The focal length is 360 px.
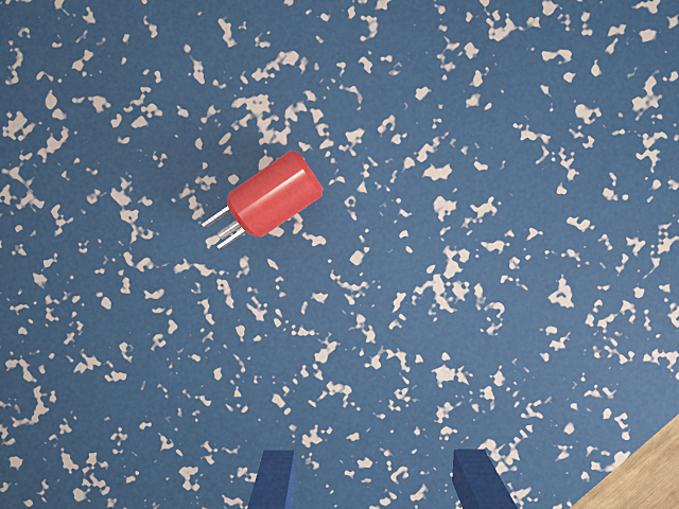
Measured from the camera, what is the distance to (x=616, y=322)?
0.196 m

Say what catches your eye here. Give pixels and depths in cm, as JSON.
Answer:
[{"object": "plug", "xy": [268, 198], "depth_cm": 16.3}]

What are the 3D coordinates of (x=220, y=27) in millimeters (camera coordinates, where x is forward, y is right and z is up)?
(188, -63, 119)

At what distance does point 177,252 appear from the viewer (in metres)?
0.197

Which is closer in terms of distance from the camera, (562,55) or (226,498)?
(562,55)

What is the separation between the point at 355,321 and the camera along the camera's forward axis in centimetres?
19.8

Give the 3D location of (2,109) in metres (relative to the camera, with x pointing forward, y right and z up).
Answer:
(0.193, -0.181, 0.078)

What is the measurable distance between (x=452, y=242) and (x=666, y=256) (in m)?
0.115

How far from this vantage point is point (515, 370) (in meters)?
0.199

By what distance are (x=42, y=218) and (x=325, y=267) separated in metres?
0.157

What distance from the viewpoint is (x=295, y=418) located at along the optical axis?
20.3cm

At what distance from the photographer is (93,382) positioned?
0.203 m

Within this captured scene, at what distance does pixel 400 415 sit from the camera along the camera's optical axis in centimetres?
20.2

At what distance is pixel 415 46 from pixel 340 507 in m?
0.258

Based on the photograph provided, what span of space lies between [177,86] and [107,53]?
4.1 centimetres

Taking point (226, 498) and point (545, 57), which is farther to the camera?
point (226, 498)

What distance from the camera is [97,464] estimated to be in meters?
0.207
